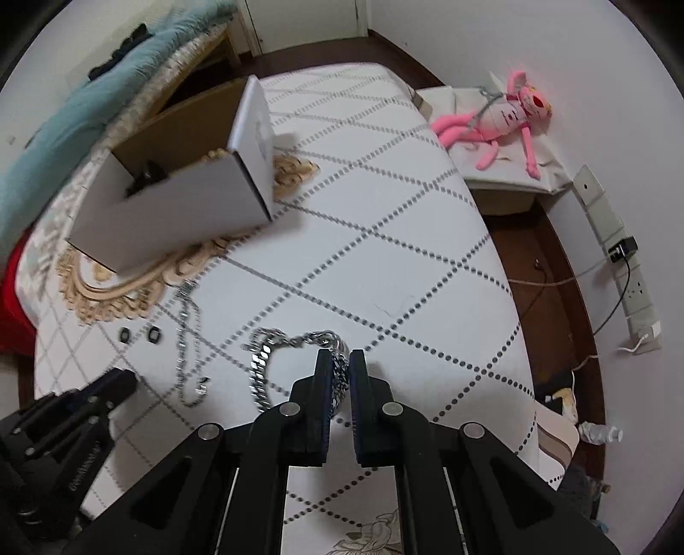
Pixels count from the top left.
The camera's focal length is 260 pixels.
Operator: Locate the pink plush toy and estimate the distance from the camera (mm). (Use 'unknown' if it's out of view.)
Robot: x=513, y=115, 439 millimeters
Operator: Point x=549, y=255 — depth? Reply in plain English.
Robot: Point x=549, y=255 sits about 575 millimeters away.
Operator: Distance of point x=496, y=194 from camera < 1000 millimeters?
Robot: yes
